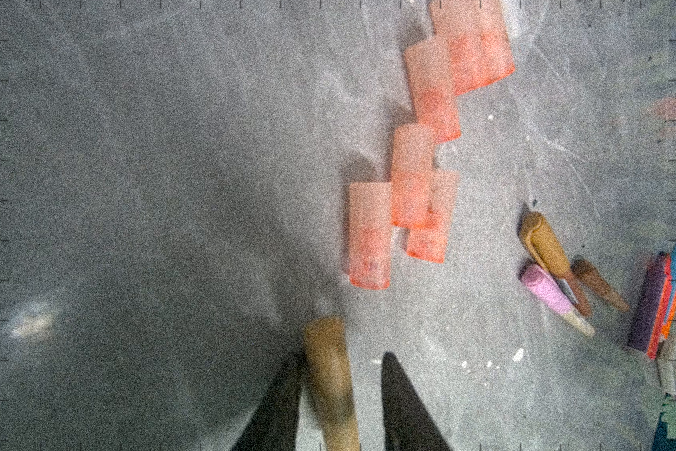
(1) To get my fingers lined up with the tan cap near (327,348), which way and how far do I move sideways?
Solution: Left 4 mm
